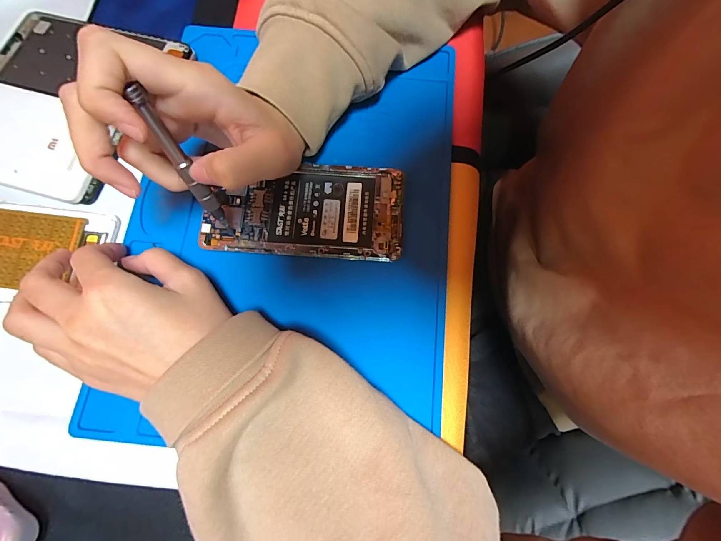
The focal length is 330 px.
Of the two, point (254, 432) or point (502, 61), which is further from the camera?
point (502, 61)

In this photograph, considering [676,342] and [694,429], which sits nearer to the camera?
[694,429]

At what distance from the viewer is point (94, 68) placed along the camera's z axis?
12.7 cm

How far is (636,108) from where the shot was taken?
22.9cm

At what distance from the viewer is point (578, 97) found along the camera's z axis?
0.29m

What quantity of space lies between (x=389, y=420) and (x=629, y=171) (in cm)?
24.8

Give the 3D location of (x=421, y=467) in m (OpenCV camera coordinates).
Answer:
(0.032, 0.105, 0.178)

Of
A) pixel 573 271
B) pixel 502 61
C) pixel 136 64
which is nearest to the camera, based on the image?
pixel 136 64

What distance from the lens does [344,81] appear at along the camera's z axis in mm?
224

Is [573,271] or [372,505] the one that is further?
[573,271]

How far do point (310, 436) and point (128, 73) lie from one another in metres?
0.18

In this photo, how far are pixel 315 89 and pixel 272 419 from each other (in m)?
0.20

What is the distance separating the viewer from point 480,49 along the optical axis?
291 millimetres

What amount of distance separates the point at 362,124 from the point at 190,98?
0.463 feet

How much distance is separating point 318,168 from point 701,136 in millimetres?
238

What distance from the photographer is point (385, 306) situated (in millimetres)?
230

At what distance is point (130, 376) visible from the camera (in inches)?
6.78

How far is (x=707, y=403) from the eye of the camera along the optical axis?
0.18 meters

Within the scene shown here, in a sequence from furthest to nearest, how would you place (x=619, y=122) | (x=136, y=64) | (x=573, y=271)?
(x=573, y=271)
(x=619, y=122)
(x=136, y=64)

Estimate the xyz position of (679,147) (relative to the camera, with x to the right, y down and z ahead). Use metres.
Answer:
(0.201, -0.078, 0.211)

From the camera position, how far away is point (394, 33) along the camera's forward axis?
24.6 cm

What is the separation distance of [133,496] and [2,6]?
401 millimetres

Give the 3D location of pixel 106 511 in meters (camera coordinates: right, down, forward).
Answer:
(-0.151, 0.143, 0.199)
